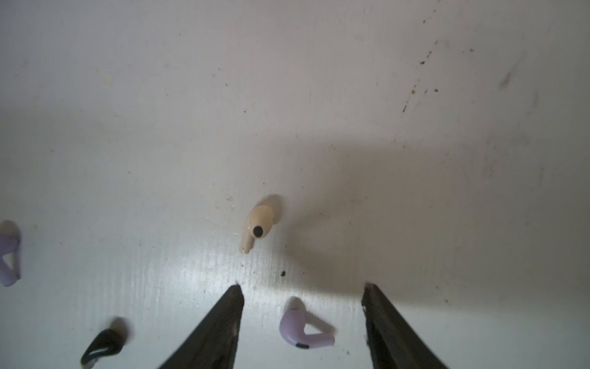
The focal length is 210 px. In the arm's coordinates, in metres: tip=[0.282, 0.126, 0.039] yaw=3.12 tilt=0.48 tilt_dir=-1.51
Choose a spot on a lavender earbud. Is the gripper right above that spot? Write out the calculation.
Lavender earbud: at (293, 322)
Where the gripper would land: (302, 268)
Gap right in the image ≈ -0.004 m
Gap up in the image ≈ -0.026 m
Image right, in the arm's axes = (cos(yaw), sin(yaw)) = (cos(3.12), sin(3.12)) = (-1.000, 0.022)
Image up, in the arm's axes = (-sin(yaw), cos(yaw)) = (-0.022, -1.000)
Move = gap right × image right + gap up × image up = -0.004 × (-1.000, 0.022) + (-0.026) × (-0.022, -1.000) = (0.005, 0.026) m
Target = tip + move = (0.282, 0.126) + (0.005, 0.026) = (0.287, 0.152) m
Length of the move = √(0.005² + 0.026²) = 0.026 m
Lined up (within 0.02 m)? 0.026 ≥ 0.02, so no
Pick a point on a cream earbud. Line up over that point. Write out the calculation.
Cream earbud: at (261, 217)
Where the gripper would land: (302, 268)
Gap right in the image ≈ -0.021 m
Gap up in the image ≈ 0.032 m
Image right, in the arm's axes = (cos(yaw), sin(yaw)) = (cos(3.12), sin(3.12)) = (-1.000, 0.022)
Image up, in the arm's axes = (-sin(yaw), cos(yaw)) = (-0.022, -1.000)
Move = gap right × image right + gap up × image up = -0.021 × (-1.000, 0.022) + 0.032 × (-0.022, -1.000) = (0.020, -0.032) m
Target = tip + move = (0.282, 0.126) + (0.020, -0.032) = (0.302, 0.094) m
Length of the move = √(0.020² + (-0.032)²) = 0.038 m
Already lined up (within 0.02 m)? 0.038 ≥ 0.02, so no
